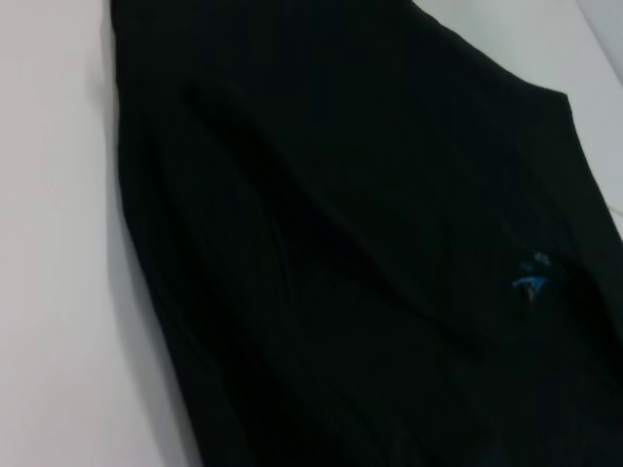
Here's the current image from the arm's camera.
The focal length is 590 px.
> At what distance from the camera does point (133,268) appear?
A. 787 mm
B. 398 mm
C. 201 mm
C. 201 mm
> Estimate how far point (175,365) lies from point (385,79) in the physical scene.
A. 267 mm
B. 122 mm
A. 267 mm
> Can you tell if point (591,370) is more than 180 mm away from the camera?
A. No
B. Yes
B. Yes
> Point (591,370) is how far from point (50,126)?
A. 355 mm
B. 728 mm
A. 355 mm
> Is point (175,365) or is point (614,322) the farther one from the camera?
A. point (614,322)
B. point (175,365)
A. point (614,322)
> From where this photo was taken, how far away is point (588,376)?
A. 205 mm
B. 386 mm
B. 386 mm
